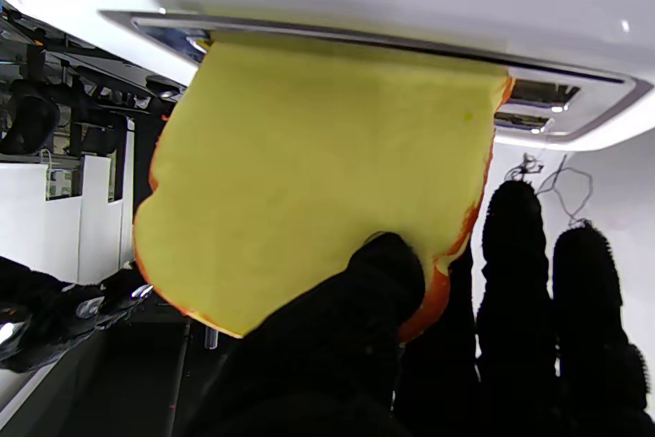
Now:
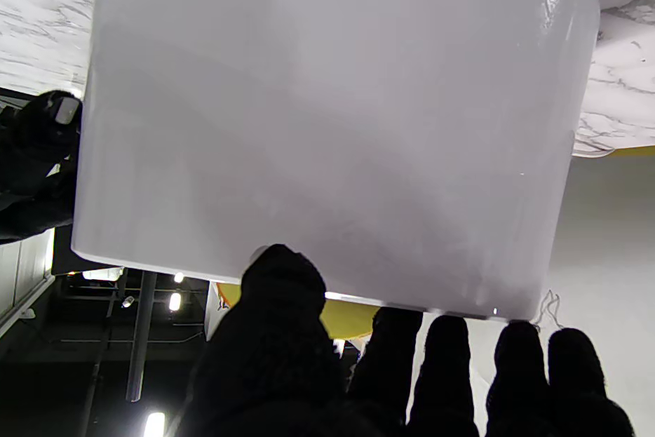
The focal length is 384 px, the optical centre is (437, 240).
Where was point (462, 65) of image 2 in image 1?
out of view
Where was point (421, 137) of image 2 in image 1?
out of view
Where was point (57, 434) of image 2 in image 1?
[158, 383]
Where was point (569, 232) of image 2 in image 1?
out of view
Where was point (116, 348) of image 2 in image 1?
hidden
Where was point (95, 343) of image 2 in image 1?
hidden
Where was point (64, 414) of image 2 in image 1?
[163, 367]
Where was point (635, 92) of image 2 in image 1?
out of view
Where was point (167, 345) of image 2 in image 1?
hidden
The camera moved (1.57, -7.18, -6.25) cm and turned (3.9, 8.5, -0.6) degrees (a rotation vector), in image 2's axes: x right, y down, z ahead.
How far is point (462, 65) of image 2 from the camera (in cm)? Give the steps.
Same point in image 1: out of view, so can't triangulate
Estimated depth ~ 13.6 cm
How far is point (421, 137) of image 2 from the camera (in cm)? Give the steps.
Same point in image 1: out of view, so can't triangulate
Estimated depth ~ 13.6 cm
